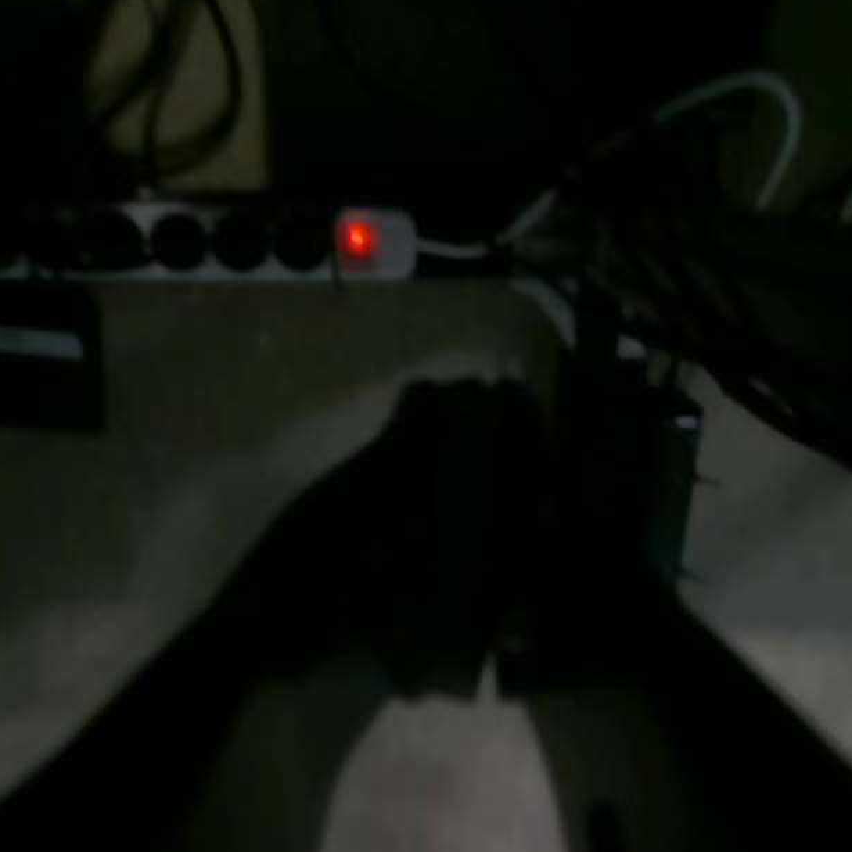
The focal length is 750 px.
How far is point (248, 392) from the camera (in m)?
0.69
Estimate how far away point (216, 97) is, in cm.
57.9
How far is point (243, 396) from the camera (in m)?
0.69
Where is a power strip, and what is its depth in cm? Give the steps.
Location: (151, 238)
Edge pixels: (180, 201), (180, 281)
Apparent size = 281 - 201 = 80 px
Physical size ~ 5.5 cm
Distance = focal length * physical size / apparent size = 750 * 5.5 / 80 = 51.6 cm
